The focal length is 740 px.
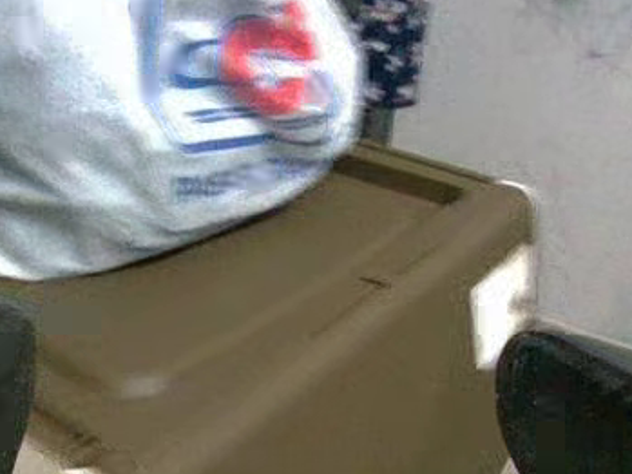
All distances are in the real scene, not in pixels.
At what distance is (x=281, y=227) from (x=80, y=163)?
5.02 inches

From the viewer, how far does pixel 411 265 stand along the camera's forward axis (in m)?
0.375

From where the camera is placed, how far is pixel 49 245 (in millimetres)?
347

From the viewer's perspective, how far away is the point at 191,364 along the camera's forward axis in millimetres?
290

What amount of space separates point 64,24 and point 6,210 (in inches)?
3.59

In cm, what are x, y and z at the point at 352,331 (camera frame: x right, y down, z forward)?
(1.5, 4.1, 31.6)

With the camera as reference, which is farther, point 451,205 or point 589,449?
point 451,205

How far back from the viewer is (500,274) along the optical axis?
448mm

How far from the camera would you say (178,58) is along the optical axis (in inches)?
14.04

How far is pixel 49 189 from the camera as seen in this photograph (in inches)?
13.16

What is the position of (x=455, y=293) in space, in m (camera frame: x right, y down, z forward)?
(0.071, 0.030, 0.394)

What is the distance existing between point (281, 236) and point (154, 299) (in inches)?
3.73

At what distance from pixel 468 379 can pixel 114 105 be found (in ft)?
0.791

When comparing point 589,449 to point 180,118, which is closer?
point 589,449

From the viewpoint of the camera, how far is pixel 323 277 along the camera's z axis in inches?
14.18

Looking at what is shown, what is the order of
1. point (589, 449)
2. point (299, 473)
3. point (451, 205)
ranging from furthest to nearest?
point (451, 205) → point (299, 473) → point (589, 449)

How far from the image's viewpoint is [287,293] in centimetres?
34.3

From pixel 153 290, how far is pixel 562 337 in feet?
0.901

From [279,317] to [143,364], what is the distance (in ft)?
0.213

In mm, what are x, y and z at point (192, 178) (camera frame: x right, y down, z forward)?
(-62, -29, 365)

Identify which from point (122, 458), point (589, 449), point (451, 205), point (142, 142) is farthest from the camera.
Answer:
point (451, 205)

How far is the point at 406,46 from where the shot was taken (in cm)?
133.4

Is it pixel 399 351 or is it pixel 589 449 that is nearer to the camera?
pixel 589 449
